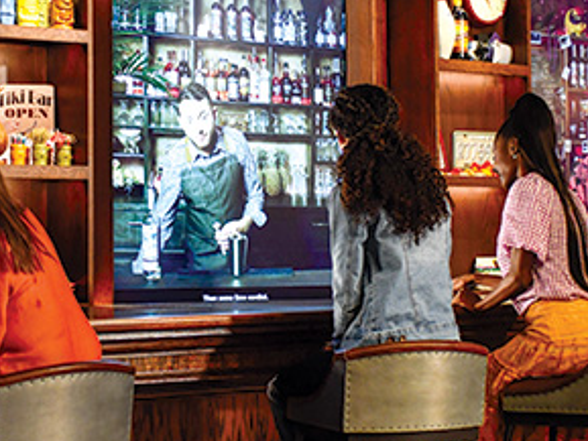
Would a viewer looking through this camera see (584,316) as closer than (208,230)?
Yes

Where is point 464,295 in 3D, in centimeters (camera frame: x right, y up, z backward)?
(61, -27, -466)

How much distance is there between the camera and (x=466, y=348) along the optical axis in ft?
12.0

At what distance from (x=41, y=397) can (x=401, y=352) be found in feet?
3.38

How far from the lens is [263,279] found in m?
5.25

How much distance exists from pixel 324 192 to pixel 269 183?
0.26 metres

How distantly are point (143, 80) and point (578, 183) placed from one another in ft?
7.68

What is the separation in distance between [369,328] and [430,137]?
1.69 m

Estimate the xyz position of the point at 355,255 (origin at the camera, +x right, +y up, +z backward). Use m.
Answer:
(0.18, -0.10, -3.83)

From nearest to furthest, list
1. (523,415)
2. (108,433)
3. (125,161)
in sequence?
(108,433), (523,415), (125,161)

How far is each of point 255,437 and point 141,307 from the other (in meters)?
0.61

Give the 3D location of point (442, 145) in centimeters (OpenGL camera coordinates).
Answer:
(65, 33, -570)

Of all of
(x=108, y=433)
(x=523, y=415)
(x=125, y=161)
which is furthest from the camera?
(x=125, y=161)

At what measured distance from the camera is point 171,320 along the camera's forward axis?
417 centimetres

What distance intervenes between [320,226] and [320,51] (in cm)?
73

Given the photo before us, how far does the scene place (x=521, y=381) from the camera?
13.6 ft

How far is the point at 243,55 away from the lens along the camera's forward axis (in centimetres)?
523

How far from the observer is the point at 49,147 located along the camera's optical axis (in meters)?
4.55

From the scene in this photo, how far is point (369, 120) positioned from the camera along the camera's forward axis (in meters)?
3.90

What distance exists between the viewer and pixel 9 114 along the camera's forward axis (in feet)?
14.9

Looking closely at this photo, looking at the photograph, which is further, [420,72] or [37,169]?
[420,72]

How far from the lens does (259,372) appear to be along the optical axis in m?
4.47
